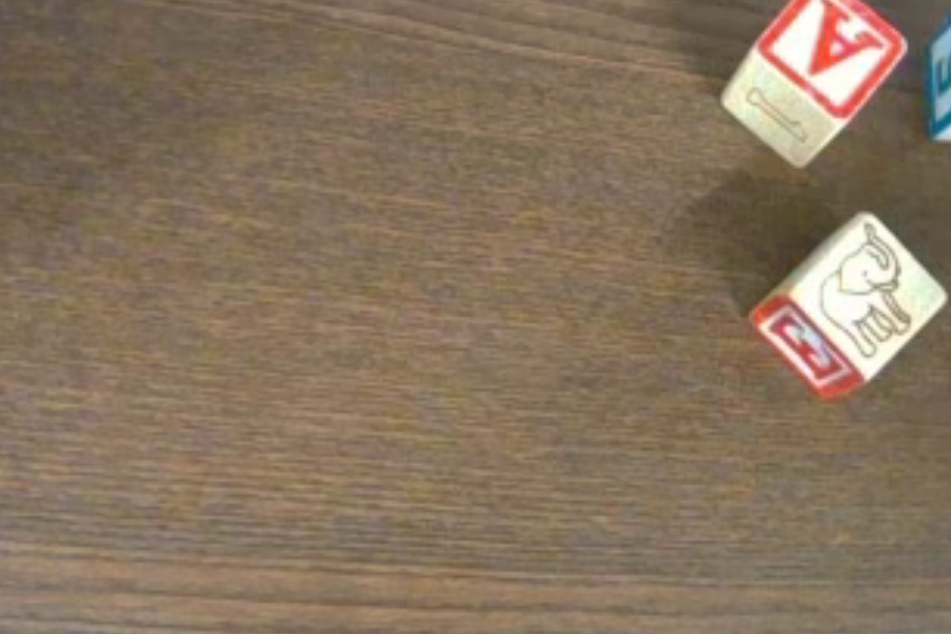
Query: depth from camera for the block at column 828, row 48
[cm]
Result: ~25.0 cm
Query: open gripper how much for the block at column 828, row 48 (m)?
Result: ~0.041 m
